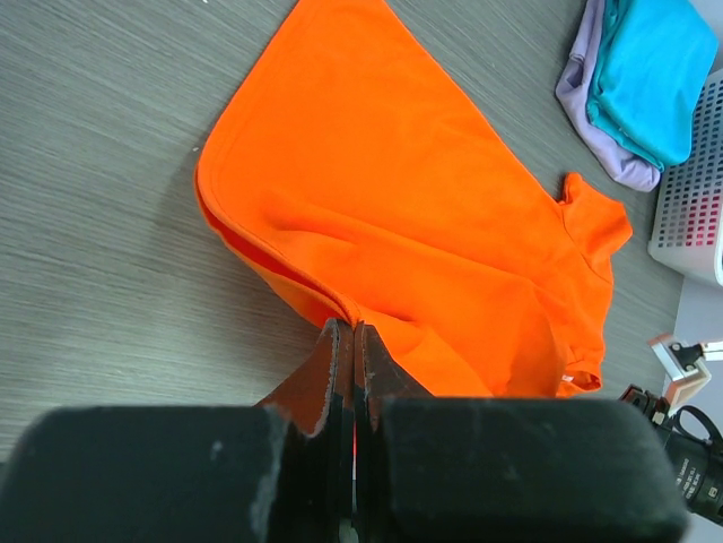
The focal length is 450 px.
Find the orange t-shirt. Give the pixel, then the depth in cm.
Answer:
(429, 203), 41.8 cm

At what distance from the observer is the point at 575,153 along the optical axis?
1.845ft

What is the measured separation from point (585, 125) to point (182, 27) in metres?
0.466

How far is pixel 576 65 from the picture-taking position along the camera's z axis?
0.521 m

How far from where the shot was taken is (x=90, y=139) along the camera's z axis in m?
0.267

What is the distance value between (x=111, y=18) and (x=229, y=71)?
0.246ft

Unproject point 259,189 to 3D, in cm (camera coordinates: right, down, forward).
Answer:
(-7.6, -6.2, 32.7)

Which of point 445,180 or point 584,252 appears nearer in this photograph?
point 445,180

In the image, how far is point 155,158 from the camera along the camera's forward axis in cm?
28.7

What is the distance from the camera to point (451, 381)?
0.424m

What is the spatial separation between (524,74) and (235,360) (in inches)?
17.04

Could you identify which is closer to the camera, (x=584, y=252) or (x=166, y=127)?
(x=166, y=127)

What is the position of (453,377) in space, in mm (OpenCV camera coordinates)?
(88, 99, 427)

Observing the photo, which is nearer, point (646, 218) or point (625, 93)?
point (625, 93)

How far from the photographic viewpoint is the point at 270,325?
34.0cm

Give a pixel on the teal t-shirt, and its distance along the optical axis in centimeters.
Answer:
(649,68), 53.9 centimeters

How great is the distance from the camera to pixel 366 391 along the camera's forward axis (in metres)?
0.084

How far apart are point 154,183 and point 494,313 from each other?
1.138ft

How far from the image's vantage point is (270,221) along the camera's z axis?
33.0cm
